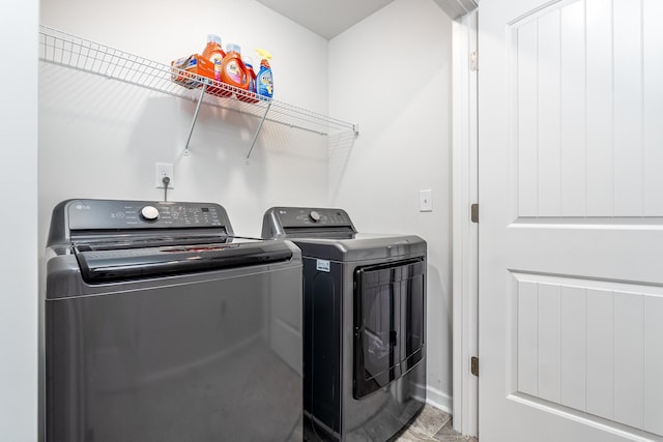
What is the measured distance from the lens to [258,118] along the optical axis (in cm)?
203

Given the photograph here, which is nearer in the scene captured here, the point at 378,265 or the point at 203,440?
the point at 203,440

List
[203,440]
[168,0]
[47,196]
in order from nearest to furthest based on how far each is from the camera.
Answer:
[203,440] < [47,196] < [168,0]

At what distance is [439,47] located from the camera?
179 cm

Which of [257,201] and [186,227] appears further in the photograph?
[257,201]

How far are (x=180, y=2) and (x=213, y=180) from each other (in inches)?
38.1

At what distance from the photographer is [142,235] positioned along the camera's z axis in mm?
1308

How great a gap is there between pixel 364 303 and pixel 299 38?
77.1 inches

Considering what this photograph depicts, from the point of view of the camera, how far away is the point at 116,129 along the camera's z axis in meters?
1.49

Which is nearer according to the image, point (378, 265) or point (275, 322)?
point (275, 322)

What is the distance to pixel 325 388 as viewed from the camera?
1.34 meters

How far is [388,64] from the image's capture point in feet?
6.77

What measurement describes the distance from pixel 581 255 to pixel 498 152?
0.53 m

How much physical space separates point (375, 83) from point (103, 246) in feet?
6.09

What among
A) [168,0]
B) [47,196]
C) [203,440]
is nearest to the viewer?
[203,440]

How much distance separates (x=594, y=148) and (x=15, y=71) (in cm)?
171

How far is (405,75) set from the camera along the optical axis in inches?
77.4

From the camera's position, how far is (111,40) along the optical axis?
1.47 m

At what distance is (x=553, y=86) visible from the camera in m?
1.26

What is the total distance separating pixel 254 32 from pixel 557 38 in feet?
5.46

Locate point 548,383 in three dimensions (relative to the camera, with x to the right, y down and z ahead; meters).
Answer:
(0.88, 0.66, 1.28)

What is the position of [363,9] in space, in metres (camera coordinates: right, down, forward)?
(0.21, -1.43, 2.12)

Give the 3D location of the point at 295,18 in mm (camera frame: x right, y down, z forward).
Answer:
(-250, -1423, 2201)
